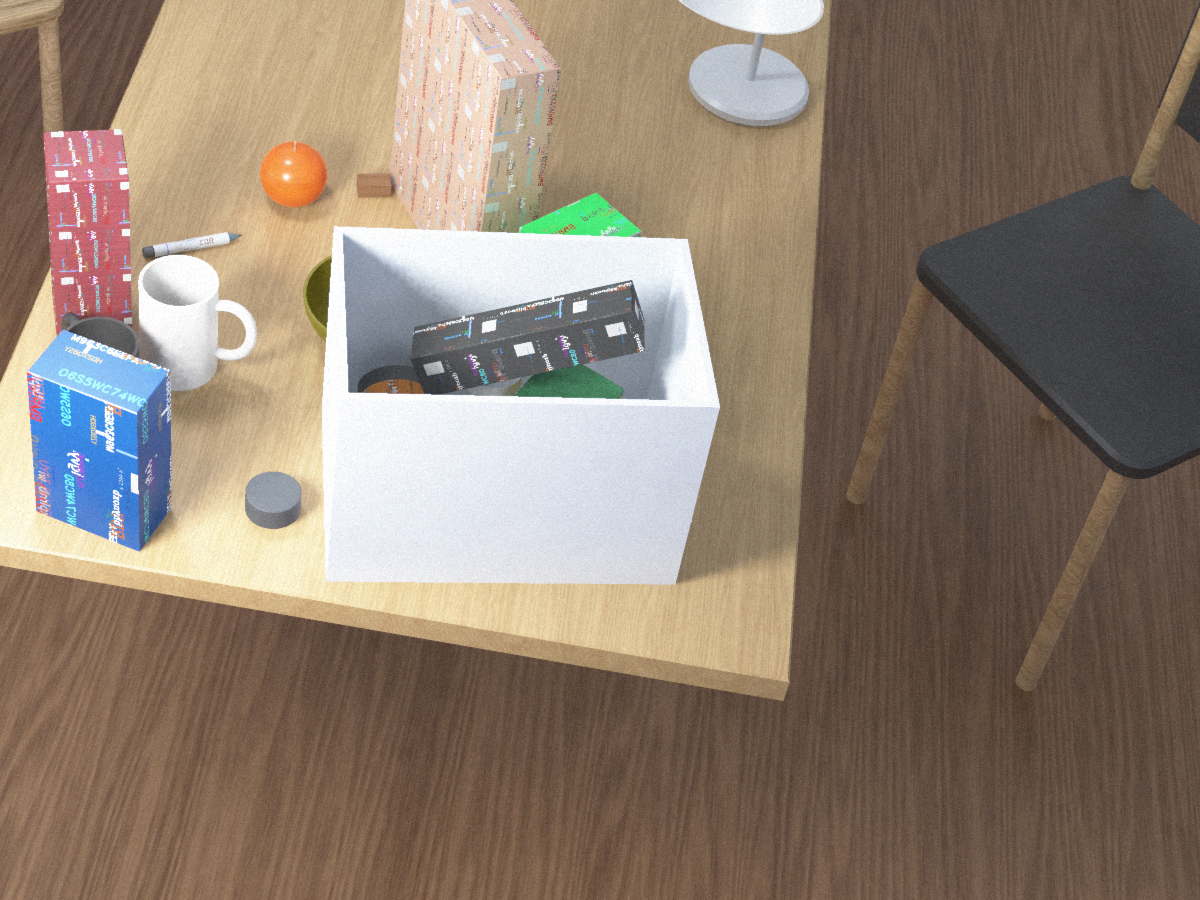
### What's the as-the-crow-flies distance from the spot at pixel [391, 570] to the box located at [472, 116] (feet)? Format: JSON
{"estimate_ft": 1.4}

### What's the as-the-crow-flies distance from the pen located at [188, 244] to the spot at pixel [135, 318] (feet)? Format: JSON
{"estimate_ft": 0.3}

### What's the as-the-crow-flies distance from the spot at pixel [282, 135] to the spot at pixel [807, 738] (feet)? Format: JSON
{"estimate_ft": 3.7}

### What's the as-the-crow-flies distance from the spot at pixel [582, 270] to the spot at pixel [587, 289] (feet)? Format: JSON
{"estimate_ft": 0.2}

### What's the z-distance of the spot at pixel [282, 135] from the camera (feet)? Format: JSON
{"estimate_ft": 7.4}

